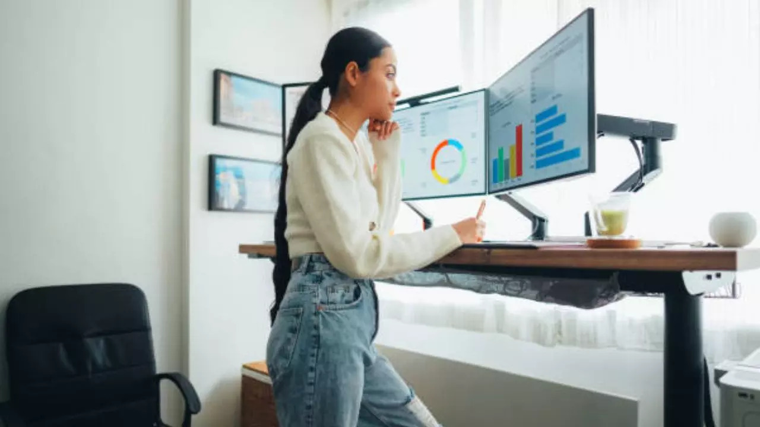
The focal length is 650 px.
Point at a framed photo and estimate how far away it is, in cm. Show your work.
Location: (242, 184)
Opposite edges: (208, 179), (279, 189)
Size in the image = √((279 − 208)² + (189 − 179)²) = 72 px
Real size ≈ 31.9 cm
Distance from the camera = focal length × real size ÷ size in the image = 650 × 31.9 ÷ 72 = 288.0 cm
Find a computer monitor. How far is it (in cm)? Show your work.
Location: (544, 111)
Opposite edges: (512, 189), (589, 8)
Size in the image = √((589 − 512)² + (189 − 8)²) = 197 px
Real size ≈ 51.9 cm
Distance from the camera = focal length × real size ÷ size in the image = 650 × 51.9 ÷ 197 = 171.2 cm
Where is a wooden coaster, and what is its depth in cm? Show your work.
Location: (614, 243)
Opposite edges: (586, 243), (640, 244)
Size in the image = √((640 − 586)² + (244 − 243)²) = 54 px
Real size ≈ 11.0 cm
Distance from the camera = focal length × real size ÷ size in the image = 650 × 11.0 ÷ 54 = 132.4 cm
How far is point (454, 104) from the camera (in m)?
2.149
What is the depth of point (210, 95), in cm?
279.1
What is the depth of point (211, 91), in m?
2.793
